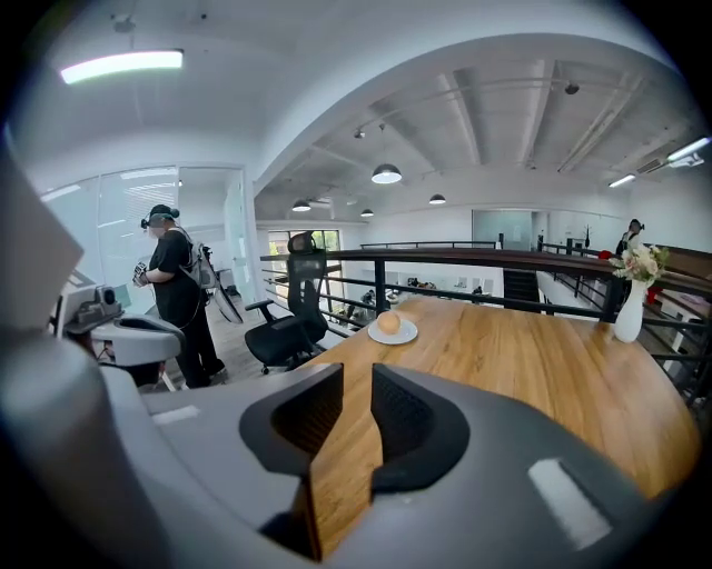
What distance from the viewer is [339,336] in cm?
156.0

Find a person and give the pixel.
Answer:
[171,290]

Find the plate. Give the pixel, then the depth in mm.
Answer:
(406, 332), 493 mm

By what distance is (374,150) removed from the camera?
389.4 centimetres

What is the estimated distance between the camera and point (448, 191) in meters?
5.185

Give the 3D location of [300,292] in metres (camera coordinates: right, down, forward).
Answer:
(-0.452, 0.091, 1.291)

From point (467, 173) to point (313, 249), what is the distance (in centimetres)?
631.8

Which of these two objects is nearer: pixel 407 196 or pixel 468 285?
pixel 468 285

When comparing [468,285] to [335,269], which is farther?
[335,269]

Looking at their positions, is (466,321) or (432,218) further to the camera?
(432,218)

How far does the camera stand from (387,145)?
365.1cm

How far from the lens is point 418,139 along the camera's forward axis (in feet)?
11.424

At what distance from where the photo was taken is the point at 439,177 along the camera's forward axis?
5.161 m

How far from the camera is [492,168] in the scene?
3.937 metres

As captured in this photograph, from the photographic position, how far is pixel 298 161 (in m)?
3.924

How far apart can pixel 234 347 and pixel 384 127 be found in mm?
4401

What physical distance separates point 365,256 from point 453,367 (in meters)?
0.885

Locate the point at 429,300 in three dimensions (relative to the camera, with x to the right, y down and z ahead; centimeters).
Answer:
(33.9, 9.0, 74.6)

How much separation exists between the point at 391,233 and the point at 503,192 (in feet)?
14.926
